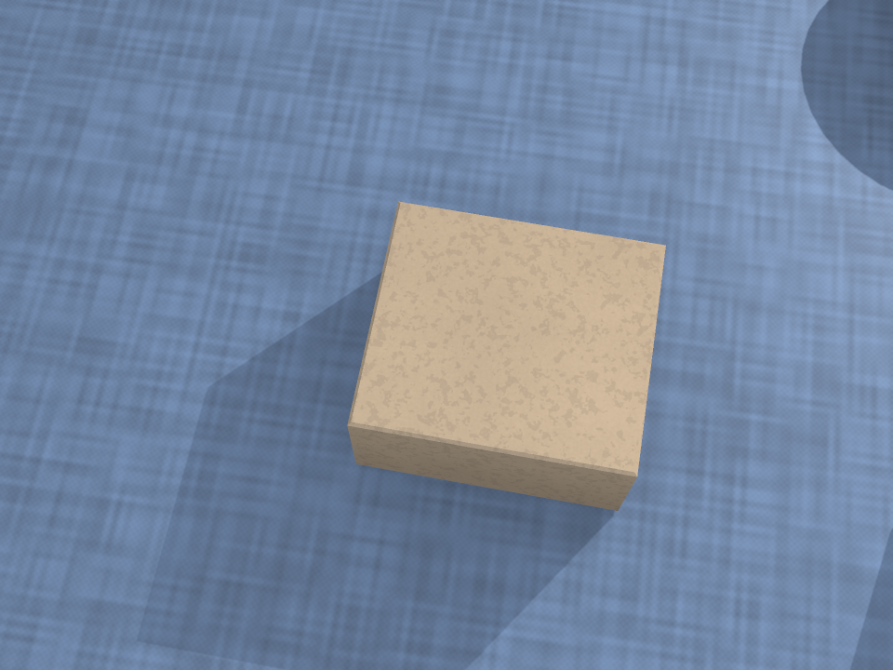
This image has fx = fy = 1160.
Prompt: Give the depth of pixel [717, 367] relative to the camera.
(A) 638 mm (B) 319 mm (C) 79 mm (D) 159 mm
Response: B

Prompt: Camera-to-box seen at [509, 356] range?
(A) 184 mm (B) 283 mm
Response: B

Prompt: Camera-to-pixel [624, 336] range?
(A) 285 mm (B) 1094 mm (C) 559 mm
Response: A

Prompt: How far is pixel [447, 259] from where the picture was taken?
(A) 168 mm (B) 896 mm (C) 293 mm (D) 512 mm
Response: C

